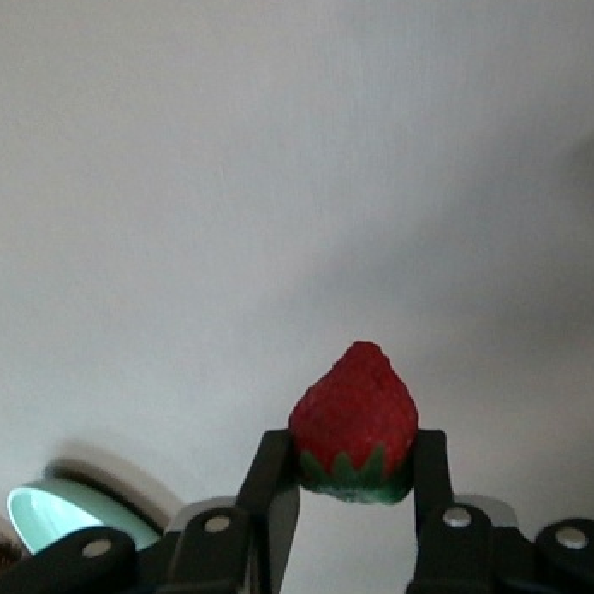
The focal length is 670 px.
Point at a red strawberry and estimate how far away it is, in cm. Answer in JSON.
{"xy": [353, 421], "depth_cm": 14.6}
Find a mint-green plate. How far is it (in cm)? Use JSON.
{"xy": [53, 507], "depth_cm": 51.1}
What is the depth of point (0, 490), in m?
0.601
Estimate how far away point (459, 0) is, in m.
0.193
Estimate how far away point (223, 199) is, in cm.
27.8
